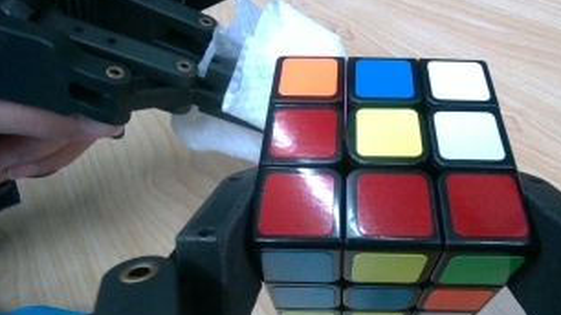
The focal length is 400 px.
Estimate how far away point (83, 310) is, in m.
0.198
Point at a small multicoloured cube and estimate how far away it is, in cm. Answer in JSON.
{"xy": [391, 235], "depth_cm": 6.8}
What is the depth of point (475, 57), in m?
0.283
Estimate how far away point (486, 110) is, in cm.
8.3
